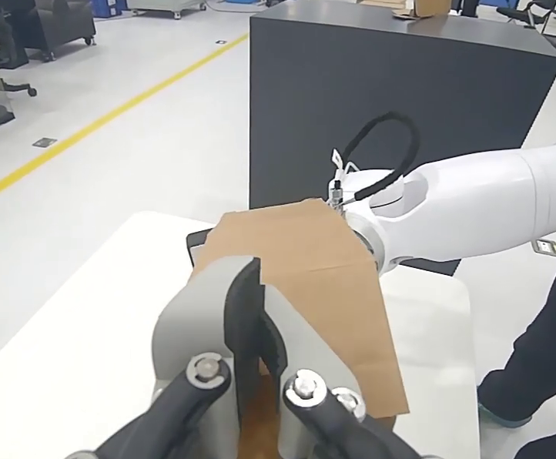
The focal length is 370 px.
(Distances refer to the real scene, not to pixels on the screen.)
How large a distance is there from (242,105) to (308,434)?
10.099 feet

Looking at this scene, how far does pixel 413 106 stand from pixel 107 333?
0.884m

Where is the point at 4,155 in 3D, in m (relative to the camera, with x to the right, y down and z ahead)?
(-1.669, -0.466, 2.195)

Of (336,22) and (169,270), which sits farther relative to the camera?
(336,22)

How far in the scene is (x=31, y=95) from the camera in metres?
2.950

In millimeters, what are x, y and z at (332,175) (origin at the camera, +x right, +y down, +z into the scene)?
(162, -157, 1157)

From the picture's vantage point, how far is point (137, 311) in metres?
0.504

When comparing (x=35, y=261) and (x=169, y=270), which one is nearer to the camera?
(x=169, y=270)

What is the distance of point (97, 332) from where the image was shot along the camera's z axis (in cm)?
47.0

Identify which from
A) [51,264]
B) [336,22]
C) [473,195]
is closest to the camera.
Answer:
[473,195]

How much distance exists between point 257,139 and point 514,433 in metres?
1.190

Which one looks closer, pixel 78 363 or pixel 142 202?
pixel 78 363

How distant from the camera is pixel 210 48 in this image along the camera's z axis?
13.775 ft

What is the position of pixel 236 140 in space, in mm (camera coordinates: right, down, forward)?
(-270, -572, 2504)

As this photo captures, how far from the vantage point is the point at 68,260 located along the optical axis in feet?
4.951

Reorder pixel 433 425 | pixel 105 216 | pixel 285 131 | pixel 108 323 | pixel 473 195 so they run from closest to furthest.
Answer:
pixel 473 195 < pixel 433 425 < pixel 108 323 < pixel 285 131 < pixel 105 216

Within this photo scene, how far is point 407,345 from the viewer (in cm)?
48.3

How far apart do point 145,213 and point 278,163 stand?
60.3 centimetres

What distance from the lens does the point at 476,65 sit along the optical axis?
0.902m

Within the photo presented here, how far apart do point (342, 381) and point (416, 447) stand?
1.221 feet

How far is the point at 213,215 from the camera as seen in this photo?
72.96 inches

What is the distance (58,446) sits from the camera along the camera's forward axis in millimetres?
350

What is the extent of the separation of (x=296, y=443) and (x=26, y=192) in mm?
2252
